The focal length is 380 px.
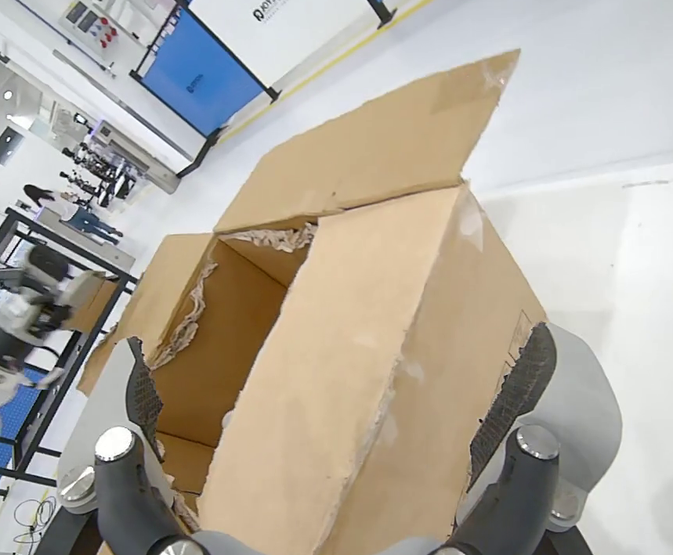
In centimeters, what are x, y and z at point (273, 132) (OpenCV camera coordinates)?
(-57.5, -121.6, 333.4)

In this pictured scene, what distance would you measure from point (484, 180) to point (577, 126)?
0.309 m

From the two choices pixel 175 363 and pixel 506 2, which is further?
pixel 506 2

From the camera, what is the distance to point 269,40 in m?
3.370

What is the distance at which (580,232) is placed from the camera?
308mm

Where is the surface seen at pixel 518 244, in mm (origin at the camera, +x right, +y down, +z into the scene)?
(161, -28, 343)

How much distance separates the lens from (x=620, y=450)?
215 mm

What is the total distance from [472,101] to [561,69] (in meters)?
1.458

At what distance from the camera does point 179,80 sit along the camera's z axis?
4.138 meters

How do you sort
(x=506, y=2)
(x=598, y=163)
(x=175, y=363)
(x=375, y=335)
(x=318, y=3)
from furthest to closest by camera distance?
(x=318, y=3), (x=506, y=2), (x=598, y=163), (x=175, y=363), (x=375, y=335)

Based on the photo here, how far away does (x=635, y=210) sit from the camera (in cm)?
28.5

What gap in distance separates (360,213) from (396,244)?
49 mm

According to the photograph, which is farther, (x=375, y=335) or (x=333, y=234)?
(x=333, y=234)

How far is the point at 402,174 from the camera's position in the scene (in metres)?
0.236

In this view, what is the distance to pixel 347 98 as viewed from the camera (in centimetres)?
255.1

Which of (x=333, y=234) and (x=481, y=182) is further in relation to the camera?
(x=481, y=182)

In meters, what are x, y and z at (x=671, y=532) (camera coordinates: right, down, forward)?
(0.183, 0.138, 0.179)

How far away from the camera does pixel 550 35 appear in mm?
1479

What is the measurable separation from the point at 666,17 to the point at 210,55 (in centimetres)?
366.3

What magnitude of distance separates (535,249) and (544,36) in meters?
1.609

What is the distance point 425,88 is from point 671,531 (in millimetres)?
308

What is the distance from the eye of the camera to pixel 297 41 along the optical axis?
10.786 ft

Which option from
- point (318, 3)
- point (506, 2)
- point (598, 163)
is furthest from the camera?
point (318, 3)
